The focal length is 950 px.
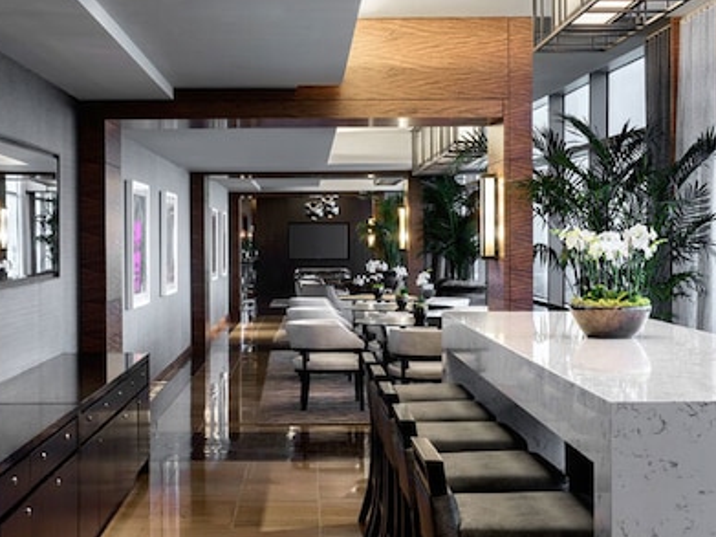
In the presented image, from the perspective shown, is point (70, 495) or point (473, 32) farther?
point (473, 32)

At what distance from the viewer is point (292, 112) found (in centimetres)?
627

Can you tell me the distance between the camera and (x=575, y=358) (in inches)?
126

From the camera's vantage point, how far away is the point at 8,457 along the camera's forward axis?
120 inches

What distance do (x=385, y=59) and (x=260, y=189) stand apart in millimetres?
11179

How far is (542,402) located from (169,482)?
10.3 feet

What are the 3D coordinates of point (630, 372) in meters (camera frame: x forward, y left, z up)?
(2.84, -0.79, -0.30)

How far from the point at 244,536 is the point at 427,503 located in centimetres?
221

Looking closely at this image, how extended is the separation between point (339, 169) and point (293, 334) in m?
5.51

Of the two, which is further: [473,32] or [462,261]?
[462,261]

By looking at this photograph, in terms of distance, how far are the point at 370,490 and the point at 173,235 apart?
7223 mm

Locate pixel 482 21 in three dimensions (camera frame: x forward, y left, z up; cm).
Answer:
(623, -81, 161)

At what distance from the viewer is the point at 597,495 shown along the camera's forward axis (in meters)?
2.44

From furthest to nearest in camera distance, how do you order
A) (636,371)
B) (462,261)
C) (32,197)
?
(462,261)
(32,197)
(636,371)

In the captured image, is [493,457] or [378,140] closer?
[493,457]

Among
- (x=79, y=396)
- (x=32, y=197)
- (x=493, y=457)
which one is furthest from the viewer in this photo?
(x=32, y=197)

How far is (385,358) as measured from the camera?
8423 mm

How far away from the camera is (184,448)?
252 inches

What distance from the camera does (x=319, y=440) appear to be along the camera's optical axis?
668 centimetres

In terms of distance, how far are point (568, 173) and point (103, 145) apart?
11.8 feet

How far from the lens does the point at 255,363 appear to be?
10870 mm

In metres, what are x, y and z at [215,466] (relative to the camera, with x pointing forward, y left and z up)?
(5.88, 0.89, -1.23)

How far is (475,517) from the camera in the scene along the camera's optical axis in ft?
8.84
